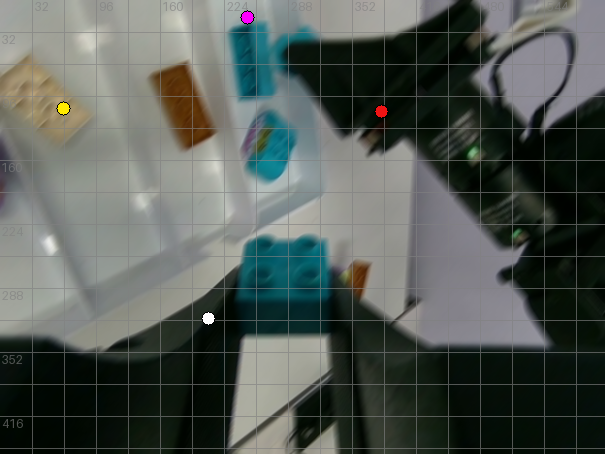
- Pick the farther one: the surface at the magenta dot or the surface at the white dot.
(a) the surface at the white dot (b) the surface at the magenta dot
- (b) the surface at the magenta dot
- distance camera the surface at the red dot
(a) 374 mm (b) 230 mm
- (b) 230 mm
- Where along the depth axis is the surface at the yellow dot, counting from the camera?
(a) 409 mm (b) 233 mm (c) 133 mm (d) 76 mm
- (b) 233 mm
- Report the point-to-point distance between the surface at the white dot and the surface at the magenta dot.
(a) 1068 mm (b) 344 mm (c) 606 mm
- (b) 344 mm
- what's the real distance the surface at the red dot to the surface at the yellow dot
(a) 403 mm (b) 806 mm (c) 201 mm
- (c) 201 mm
